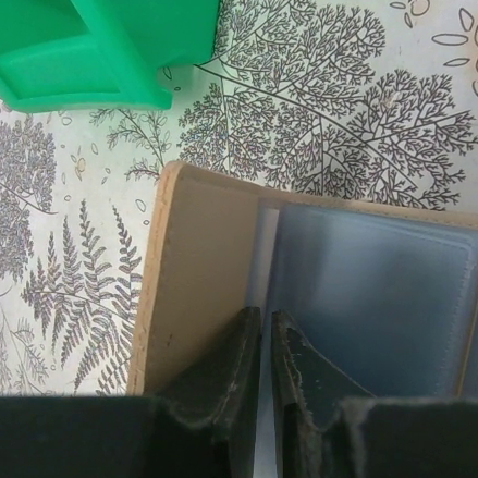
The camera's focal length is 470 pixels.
Question: At what distance from the camera does the beige card holder near column 204, row 219 appear?
Answer: 9.8 centimeters

Question: gripper has to go right for the beige card holder near column 204, row 219?
Answer: no

